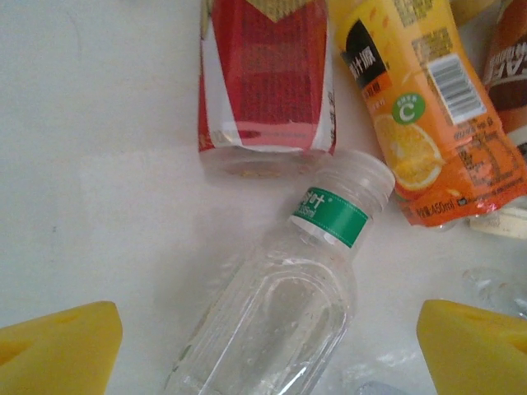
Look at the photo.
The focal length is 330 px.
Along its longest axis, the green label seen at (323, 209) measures 1.3 inches.
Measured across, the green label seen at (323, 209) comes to 0.7 inches.
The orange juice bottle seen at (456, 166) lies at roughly 6.2 inches from the camera.
